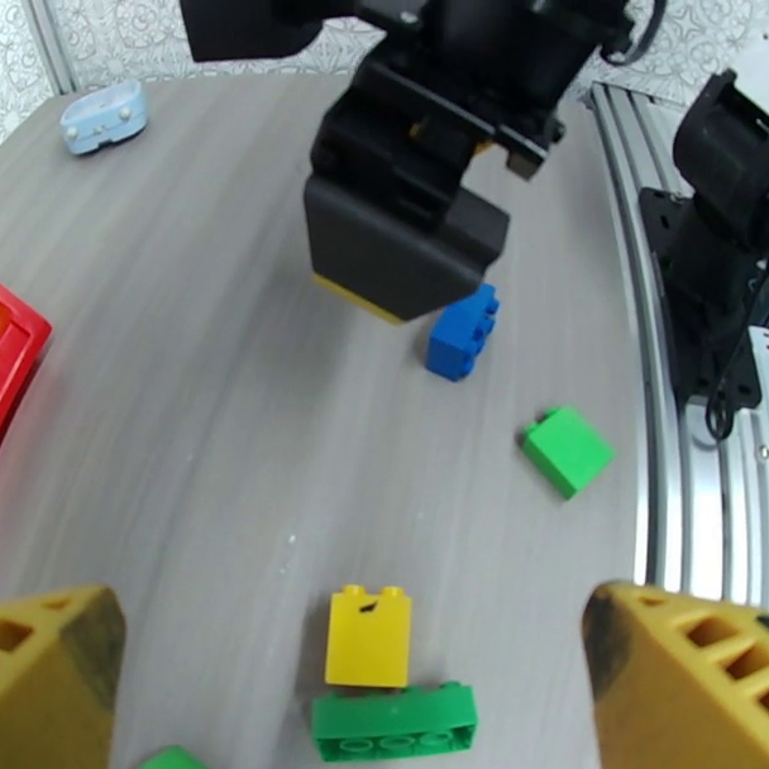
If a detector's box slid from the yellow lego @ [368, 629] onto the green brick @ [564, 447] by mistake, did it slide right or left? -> Right
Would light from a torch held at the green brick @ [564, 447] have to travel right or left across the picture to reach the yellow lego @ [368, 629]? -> Left
